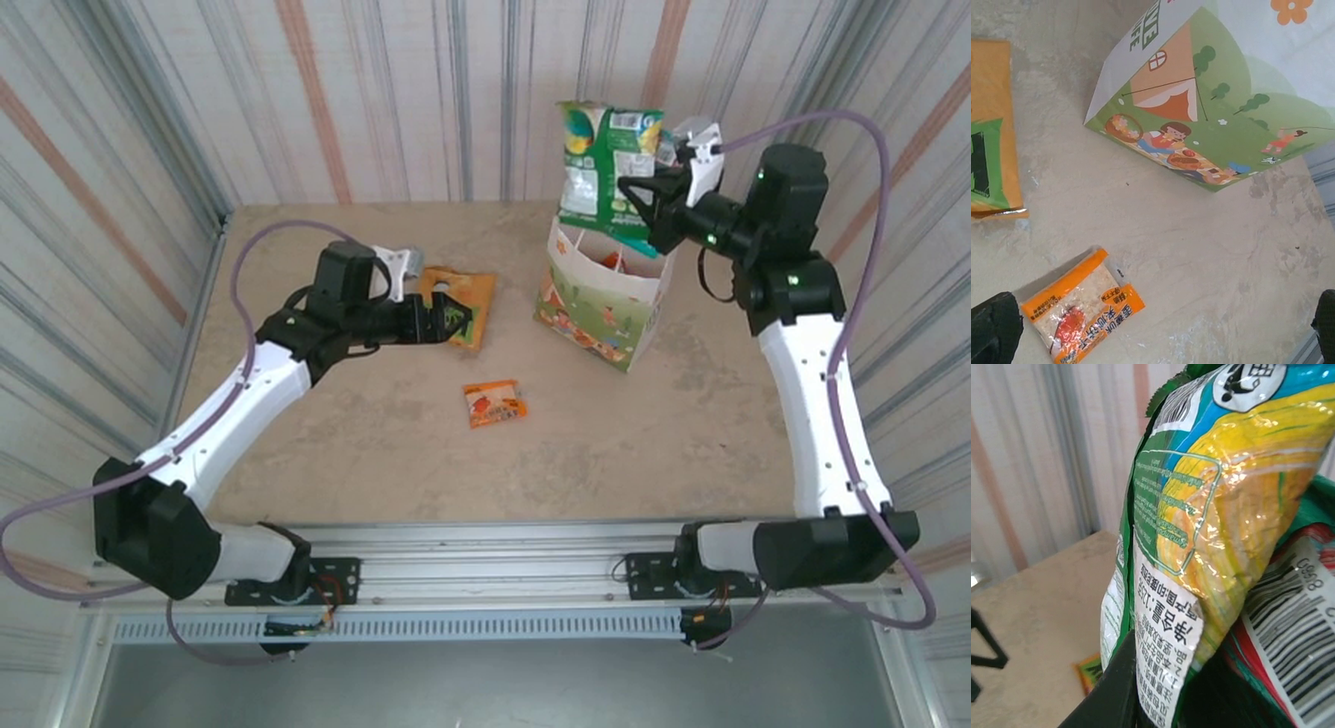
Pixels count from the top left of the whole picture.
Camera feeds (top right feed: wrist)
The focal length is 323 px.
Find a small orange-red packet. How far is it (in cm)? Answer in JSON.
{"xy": [1085, 309], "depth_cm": 29.8}
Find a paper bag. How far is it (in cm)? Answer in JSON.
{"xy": [1249, 123], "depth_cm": 30.0}
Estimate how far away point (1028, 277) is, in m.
0.29
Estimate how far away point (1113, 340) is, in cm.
32.1
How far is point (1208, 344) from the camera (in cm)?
38.8
